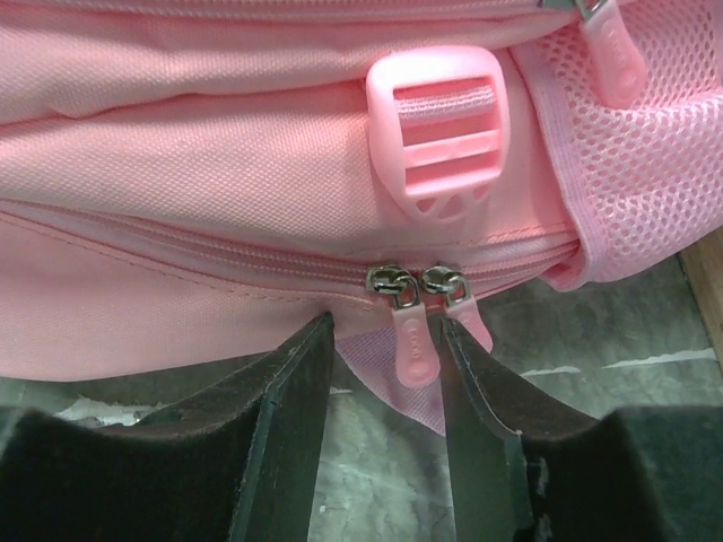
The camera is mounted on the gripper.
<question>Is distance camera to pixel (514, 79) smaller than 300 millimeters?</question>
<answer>yes</answer>
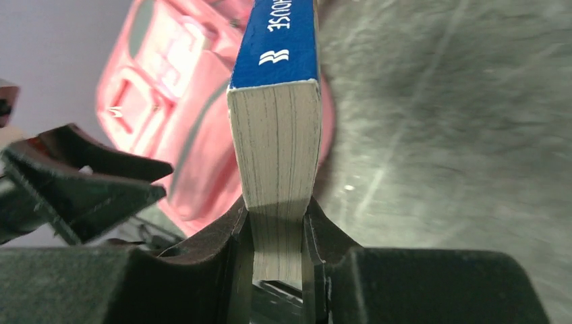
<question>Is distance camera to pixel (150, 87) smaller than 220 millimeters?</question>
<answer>no</answer>
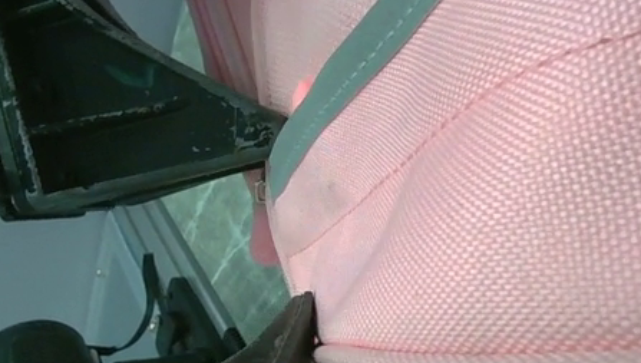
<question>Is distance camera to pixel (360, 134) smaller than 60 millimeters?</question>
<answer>no</answer>
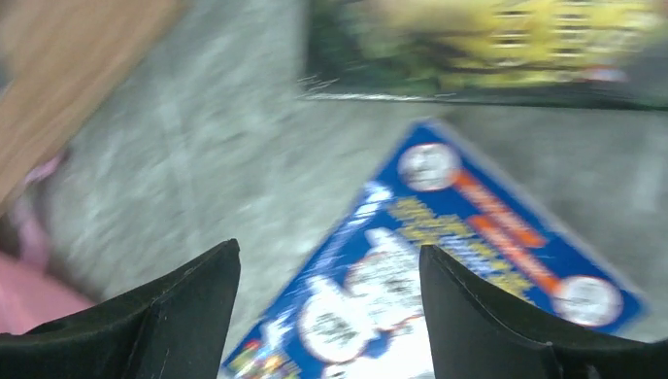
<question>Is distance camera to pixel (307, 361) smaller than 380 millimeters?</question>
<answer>yes</answer>
